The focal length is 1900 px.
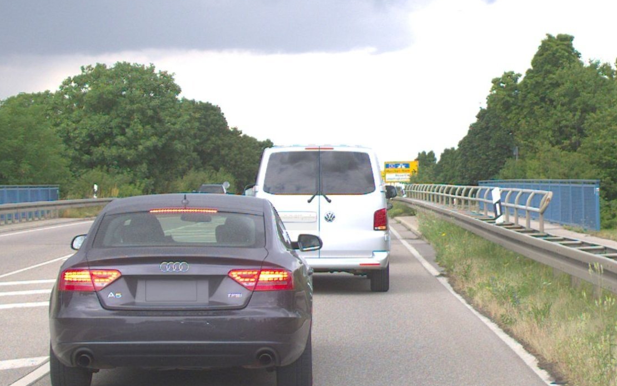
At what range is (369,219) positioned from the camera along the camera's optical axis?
80.9ft

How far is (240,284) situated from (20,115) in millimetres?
61908

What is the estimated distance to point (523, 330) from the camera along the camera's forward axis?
18362 mm

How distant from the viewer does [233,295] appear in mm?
12511

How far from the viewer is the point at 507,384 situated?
1413cm

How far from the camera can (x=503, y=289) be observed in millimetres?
22657

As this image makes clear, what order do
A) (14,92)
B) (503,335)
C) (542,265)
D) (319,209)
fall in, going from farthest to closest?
(14,92), (542,265), (319,209), (503,335)

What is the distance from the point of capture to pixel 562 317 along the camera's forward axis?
17.4 meters

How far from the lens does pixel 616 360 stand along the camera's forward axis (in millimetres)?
13743

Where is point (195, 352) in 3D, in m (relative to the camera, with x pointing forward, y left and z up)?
(12.44, 0.73, -1.03)

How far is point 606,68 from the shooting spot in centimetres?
7899

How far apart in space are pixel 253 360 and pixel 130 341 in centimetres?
81

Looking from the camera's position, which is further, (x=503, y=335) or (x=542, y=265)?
(x=542, y=265)

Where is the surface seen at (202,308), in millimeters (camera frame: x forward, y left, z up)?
(12429, 692, -751)

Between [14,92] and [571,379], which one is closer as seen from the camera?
[571,379]

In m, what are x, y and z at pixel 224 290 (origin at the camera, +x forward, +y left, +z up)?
(12.36, 0.54, -0.62)

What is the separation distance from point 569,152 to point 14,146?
71.7 feet

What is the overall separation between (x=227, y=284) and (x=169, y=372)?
0.83 meters

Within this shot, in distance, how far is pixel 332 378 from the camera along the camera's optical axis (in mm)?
14532

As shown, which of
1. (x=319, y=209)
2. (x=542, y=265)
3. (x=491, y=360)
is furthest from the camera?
(x=542, y=265)

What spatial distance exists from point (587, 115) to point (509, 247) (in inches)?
1945

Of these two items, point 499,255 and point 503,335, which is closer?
point 503,335

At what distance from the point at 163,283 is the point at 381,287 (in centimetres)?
1221
